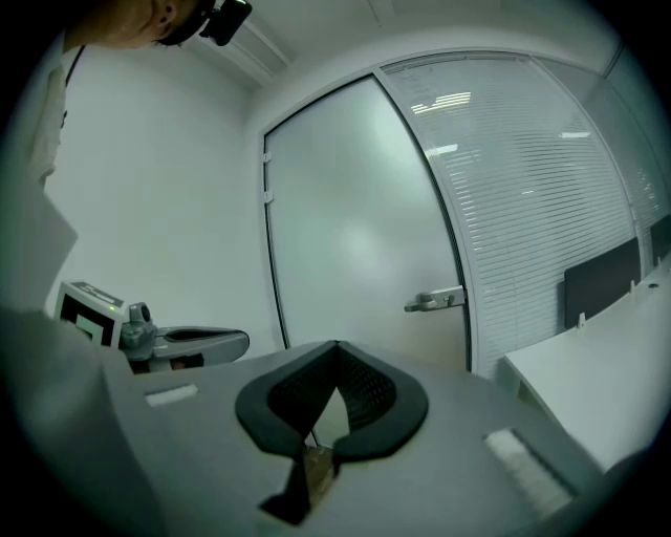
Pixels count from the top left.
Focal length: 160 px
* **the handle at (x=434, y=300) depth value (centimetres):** 49.1
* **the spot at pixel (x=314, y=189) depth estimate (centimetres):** 74.9
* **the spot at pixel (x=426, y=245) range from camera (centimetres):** 52.9
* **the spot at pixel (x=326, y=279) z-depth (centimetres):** 70.3
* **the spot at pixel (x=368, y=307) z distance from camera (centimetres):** 61.7
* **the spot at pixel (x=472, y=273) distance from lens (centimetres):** 43.4
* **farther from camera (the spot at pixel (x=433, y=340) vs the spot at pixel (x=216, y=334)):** spot at pixel (x=433, y=340)
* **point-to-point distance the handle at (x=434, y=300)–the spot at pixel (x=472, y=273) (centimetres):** 15.9
